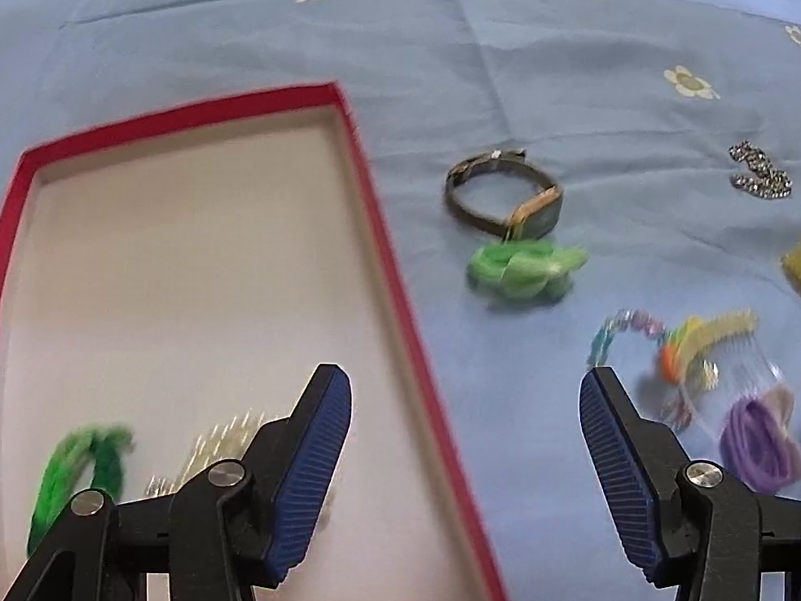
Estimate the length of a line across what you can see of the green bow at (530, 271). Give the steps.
Physical size ≈ 5.1 cm
Edges: (467, 271), (576, 271)
Apparent size = 576 − 467 = 109 px
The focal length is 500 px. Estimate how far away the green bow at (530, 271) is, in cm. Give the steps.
Distance = focal length × physical size ÷ apparent size = 500 × 5.1 ÷ 109 = 23.4 cm
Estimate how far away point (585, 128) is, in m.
0.320
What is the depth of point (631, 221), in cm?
28.0
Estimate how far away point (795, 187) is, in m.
0.330
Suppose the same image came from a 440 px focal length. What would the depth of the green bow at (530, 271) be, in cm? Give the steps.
Distance = focal length × physical size ÷ apparent size = 440 × 5.1 ÷ 109 = 20.6 cm
